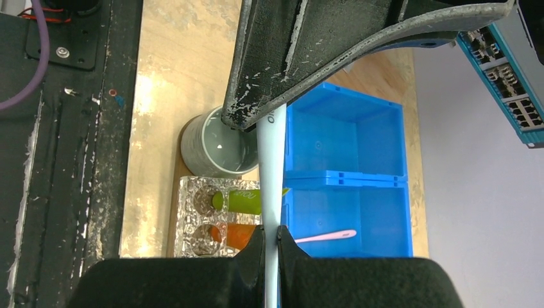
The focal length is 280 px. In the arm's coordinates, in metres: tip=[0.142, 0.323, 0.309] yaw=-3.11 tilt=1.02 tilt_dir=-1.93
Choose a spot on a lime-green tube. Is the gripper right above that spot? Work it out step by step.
Lime-green tube: at (244, 199)
Where the gripper would land: (272, 226)
Error right in the picture: about 0.065 m (measured in the arm's xy plane; from this camera angle, the point appears left of the landing spot)
Error up in the picture: about 0.018 m
Picture right, in the arm's axes = (cos(yaw), sin(yaw)) = (cos(-3.11), sin(-3.11)) = (-1.000, -0.032)
Picture up, in the arm's axes = (-sin(yaw), cos(yaw)) = (0.032, -1.000)
Move = error right * picture right + error up * picture up = 0.065 * (-1.000, -0.032) + 0.018 * (0.032, -1.000) = (-0.064, -0.020) m
Goal = tip + move = (0.142, 0.323) + (-0.064, -0.020) = (0.078, 0.303) m
Distance to move = sqrt((-0.064)^2 + (-0.020)^2) = 0.067 m
Lined up (within 0.02 m)? 0.067 >= 0.02, so no
